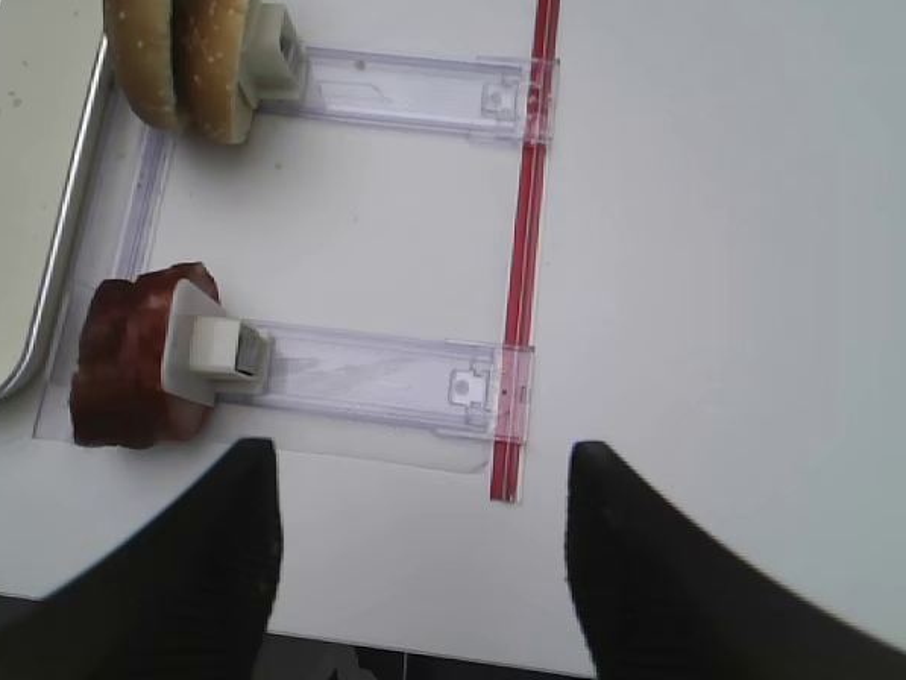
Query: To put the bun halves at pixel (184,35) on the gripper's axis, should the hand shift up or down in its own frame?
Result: Go up.
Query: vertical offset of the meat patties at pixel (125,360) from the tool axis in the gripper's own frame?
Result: Move 35 mm down.
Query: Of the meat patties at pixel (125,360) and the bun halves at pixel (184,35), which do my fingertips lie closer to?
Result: I'd say the meat patties.
